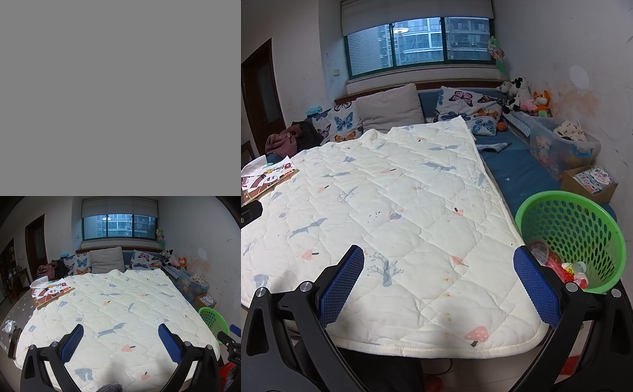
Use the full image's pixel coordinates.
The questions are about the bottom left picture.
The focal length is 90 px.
Operator: What's the difference between how far the cream quilted mat at x=120, y=301 is and how far the surface at x=106, y=327 is from the camera, in inches?
Robot: 4.3 inches
Operator: Tell me the distance from the camera to the surface at x=78, y=246. Give it in inches.
Robot: 71.5 inches
Operator: Which one is farther, camera-wise: the surface at x=168, y=280 or the surface at x=144, y=226?
Robot: the surface at x=144, y=226
Operator: At what distance from the camera does the surface at x=86, y=338 appear, in inches?
Robot: 9.5 inches
Operator: What's the difference between how far the surface at x=118, y=236 is and how far the surface at x=192, y=312 is from the camera, in inches?
Robot: 69.8 inches
Operator: Measure how far the surface at x=78, y=246 and the cream quilted mat at x=120, y=301 are from each other. Give it in inches.
Robot: 85.8 inches
